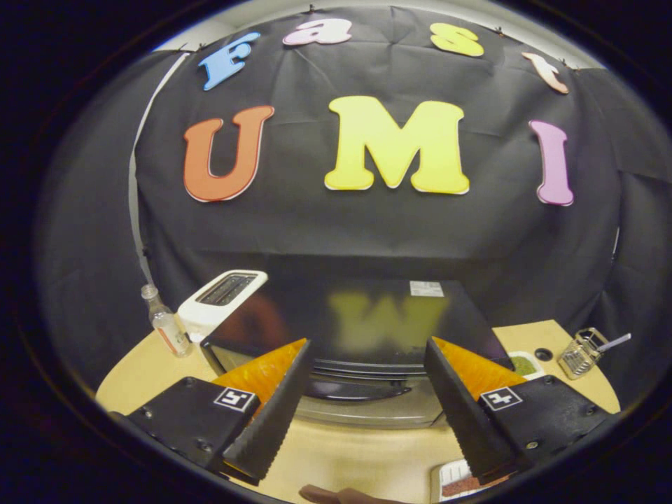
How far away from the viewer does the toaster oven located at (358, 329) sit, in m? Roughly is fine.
~0.23m
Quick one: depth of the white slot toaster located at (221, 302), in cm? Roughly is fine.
~35cm
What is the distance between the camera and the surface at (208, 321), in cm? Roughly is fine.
~29cm
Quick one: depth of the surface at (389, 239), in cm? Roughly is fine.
~52cm
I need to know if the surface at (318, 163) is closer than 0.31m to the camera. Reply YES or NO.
NO
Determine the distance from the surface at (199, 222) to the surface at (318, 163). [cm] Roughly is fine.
~39cm
